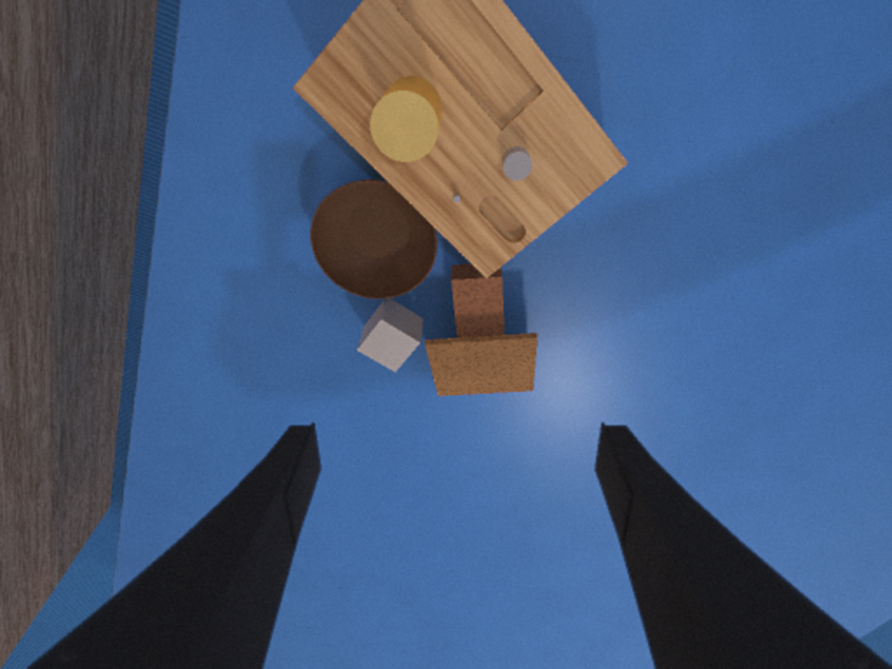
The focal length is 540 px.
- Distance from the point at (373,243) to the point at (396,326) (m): 0.073 m
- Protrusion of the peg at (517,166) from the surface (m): 0.013 m
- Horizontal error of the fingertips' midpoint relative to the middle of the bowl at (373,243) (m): 0.112 m
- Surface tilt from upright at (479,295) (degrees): 90 deg
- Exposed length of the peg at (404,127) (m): 0.051 m
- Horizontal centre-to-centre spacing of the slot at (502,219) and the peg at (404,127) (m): 0.093 m
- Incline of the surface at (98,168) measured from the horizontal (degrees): 90 deg
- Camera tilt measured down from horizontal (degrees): 57 deg
